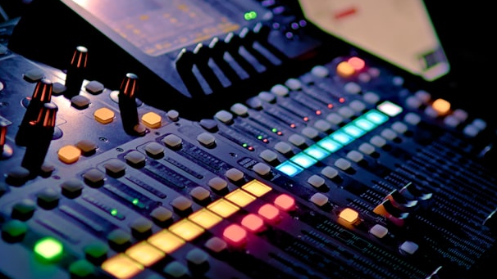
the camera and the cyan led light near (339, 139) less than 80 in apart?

yep

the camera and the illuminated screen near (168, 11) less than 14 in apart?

nope

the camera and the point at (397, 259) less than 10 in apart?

nope

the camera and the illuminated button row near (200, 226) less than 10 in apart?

nope

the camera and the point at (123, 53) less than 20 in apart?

nope

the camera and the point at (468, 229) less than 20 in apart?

nope

